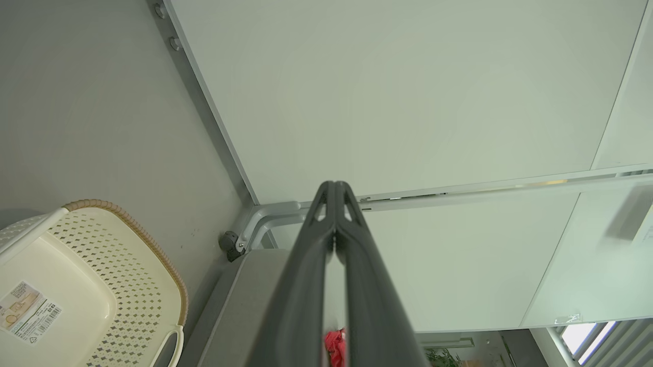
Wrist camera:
1. Is it the case that the spot at pixel column 487, row 281 lies farther from the camera than the spot at pixel column 132, row 259?
Yes
2. What's the distance to the spot at pixel column 314, row 57 from the camera position in mm?
About 648 mm
3. When you look at this photo, can you tell me which of the two, the spot at pixel column 189, row 240 or the spot at pixel column 169, row 312, is positioned farther away from the camera that took it?
The spot at pixel column 189, row 240
4. Of the spot at pixel column 196, row 292 and the spot at pixel column 132, row 275, which one is farther from the camera?
The spot at pixel column 196, row 292
